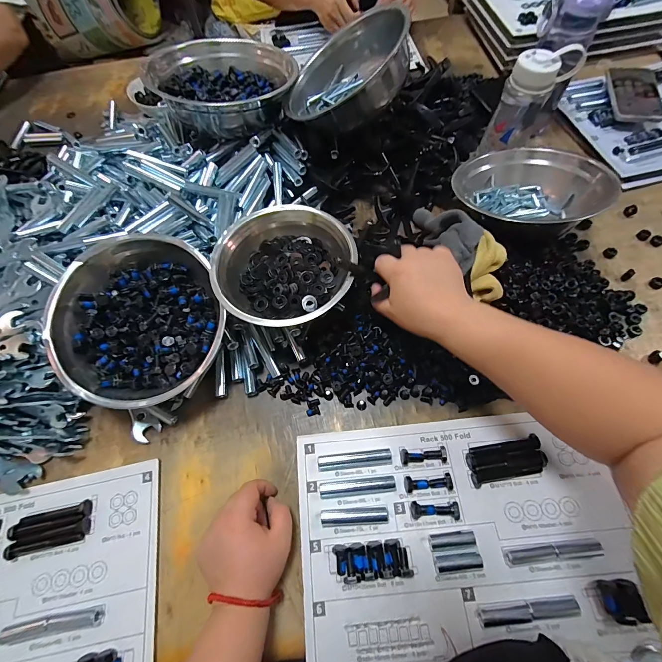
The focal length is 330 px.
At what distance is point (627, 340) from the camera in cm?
45.3

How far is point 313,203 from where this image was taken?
53.4 cm

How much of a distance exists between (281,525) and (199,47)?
0.748 metres

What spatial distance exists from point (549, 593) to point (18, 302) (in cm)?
73.3

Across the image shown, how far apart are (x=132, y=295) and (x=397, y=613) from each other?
0.491 m

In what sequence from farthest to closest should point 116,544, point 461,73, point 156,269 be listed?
point 461,73 > point 156,269 > point 116,544

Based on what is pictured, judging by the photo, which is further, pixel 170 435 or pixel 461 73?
pixel 461 73

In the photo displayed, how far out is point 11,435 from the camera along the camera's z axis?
16.79 inches

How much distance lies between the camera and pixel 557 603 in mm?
326

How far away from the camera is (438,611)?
13.27 inches

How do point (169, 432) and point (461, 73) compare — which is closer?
point (169, 432)

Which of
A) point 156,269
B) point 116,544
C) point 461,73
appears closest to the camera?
point 116,544

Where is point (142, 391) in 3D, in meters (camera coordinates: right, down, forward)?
(-0.239, 0.077, 0.418)

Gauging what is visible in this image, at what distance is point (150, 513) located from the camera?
1.293 ft

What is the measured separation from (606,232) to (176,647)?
2.645ft

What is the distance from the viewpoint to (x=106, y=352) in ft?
1.395

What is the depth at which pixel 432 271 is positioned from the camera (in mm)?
354

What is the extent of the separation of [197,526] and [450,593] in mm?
286

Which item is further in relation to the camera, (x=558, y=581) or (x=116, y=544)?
(x=116, y=544)

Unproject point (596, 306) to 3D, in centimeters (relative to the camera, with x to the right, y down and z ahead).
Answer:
(36.5, -3.4, 45.3)

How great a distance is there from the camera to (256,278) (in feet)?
1.528

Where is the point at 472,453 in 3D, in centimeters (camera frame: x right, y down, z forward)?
(16.7, 14.5, 38.8)

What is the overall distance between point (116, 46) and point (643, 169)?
102.05 inches
